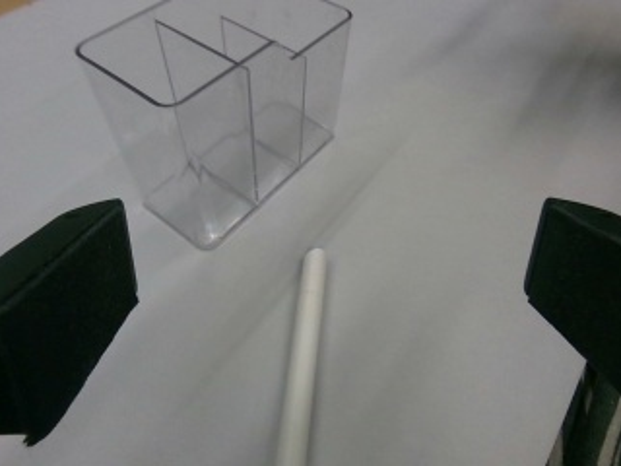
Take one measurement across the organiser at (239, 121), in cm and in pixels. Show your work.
Actual size ≈ 13.2 cm
Opposite edges: (122, 154), (345, 53)
Apparent size = sqrt((345 - 122)^2 + (154 - 53)^2) = 245 px
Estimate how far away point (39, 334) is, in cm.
6.2
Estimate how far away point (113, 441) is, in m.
0.18
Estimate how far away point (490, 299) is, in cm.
22.3
